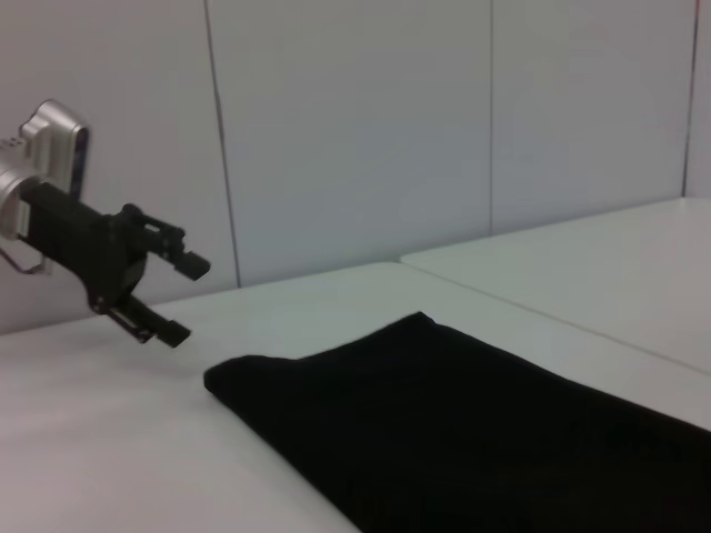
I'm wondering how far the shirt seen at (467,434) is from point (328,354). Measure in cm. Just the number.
16.8
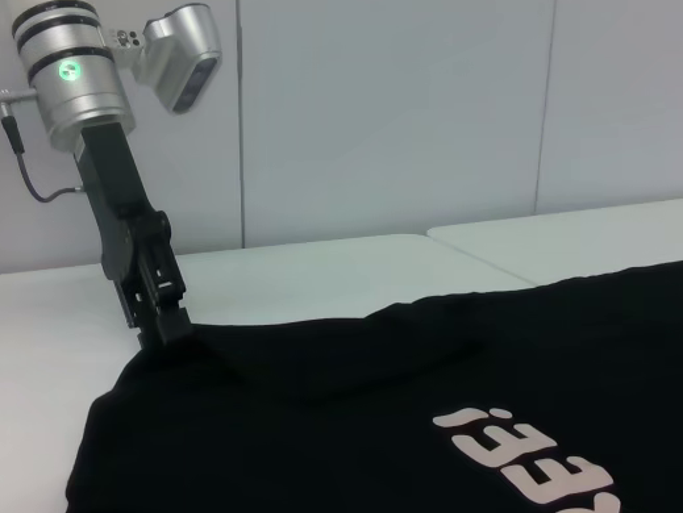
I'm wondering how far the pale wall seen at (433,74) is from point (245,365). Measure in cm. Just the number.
48.9
